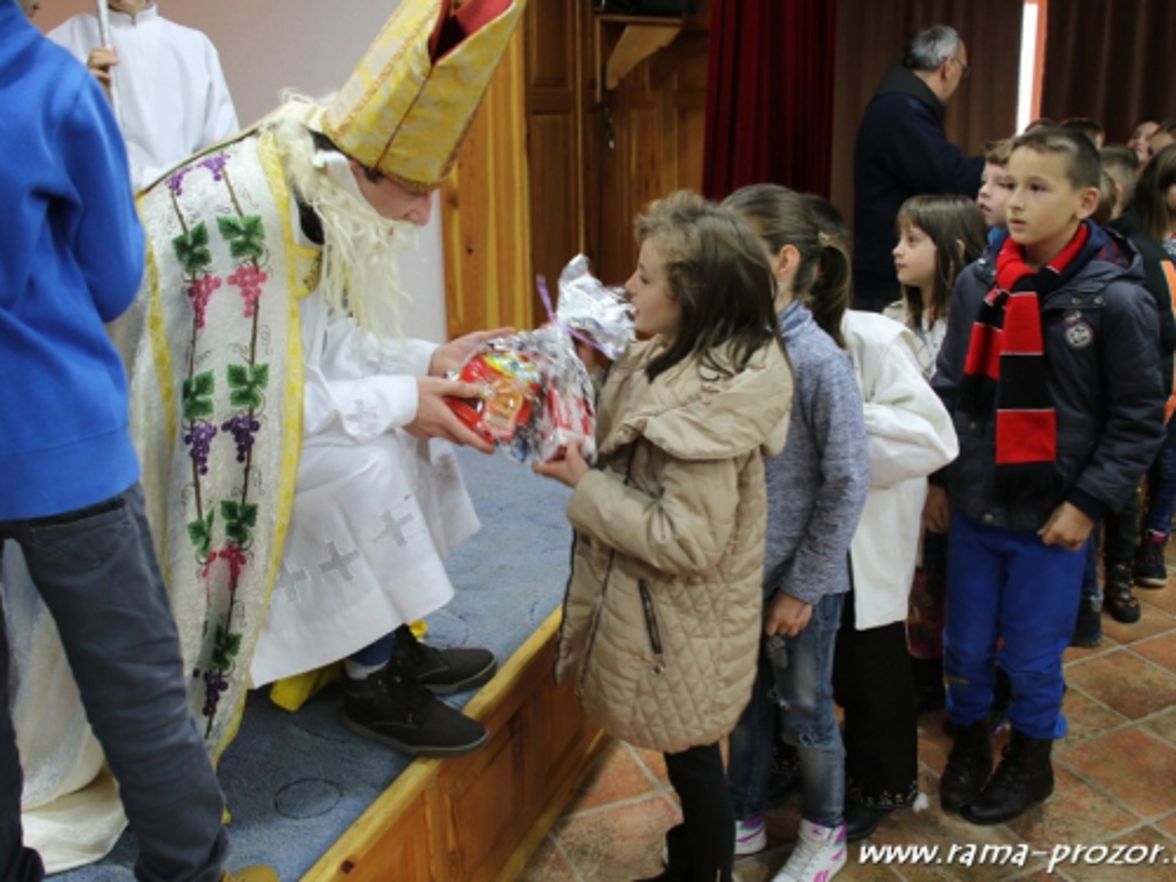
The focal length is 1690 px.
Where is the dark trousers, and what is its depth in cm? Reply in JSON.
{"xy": [876, 711], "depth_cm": 328.3}
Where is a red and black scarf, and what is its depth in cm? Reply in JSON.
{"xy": [1019, 370], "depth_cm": 325.6}
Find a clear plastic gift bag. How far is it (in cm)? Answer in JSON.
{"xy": [546, 372], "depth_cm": 288.5}
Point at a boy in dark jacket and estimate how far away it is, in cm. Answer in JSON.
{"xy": [1038, 455], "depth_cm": 326.2}
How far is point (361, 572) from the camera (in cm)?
288.7
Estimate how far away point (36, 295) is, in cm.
232.5
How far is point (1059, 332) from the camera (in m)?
3.256
